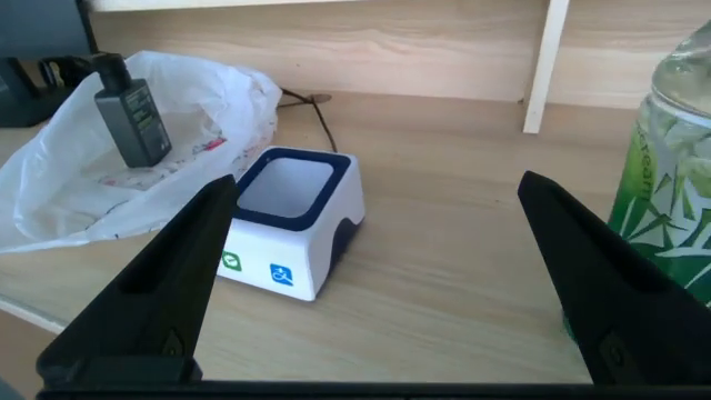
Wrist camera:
Input: Planning a pinch grasp on the grey pump bottle: how wide is it? Round it.
Output: 6 cm
Input: Find the real distance, not the image one, between the white plastic shopping bag and the white barcode scanner. Round it.
Output: 34 cm
